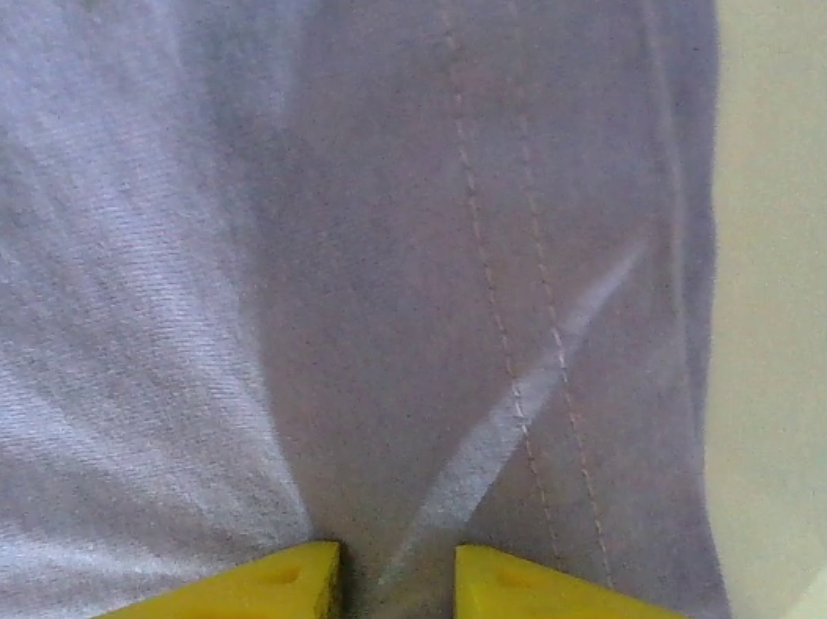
In a list sorted by decreasing x-coordinate, would an object exactly at the image centre come after or before the cloth at 205,289? Answer: before
With col = 1 - int(2 * x / width), which index would the cloth at 205,289 get, column 0 or column 1? Answer: column 1
